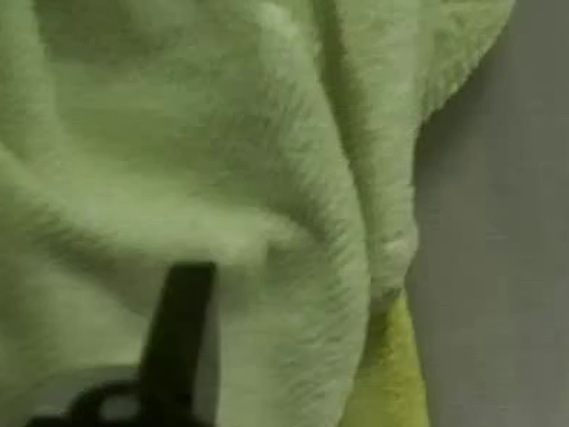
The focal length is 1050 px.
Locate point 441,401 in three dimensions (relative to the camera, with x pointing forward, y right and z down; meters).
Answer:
(0.253, 0.037, 0.045)

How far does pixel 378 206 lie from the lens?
0.209m

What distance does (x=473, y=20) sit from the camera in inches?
8.67

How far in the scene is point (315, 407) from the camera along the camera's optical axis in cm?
21.6

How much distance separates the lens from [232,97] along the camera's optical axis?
199mm

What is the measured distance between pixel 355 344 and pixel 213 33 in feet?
0.226

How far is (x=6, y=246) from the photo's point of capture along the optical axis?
18.5 cm

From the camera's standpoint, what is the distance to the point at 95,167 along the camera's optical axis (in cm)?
20.0

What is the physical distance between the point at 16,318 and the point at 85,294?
0.013 m

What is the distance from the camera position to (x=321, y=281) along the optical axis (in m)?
0.210

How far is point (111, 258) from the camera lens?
19.2 centimetres

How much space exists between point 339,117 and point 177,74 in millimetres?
33

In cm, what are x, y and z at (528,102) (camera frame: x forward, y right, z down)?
(24.2, 5.6, -2.6)

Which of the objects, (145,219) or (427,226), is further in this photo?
(427,226)

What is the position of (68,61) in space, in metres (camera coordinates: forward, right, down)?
(0.204, -0.042, -0.030)

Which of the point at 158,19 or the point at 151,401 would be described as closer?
the point at 151,401

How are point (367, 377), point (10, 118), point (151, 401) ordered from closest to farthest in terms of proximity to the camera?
point (151, 401) < point (10, 118) < point (367, 377)

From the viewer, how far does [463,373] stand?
0.252 m

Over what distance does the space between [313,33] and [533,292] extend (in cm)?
8.8

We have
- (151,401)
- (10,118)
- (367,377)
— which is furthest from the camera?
(367,377)

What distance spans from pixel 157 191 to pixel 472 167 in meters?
0.080
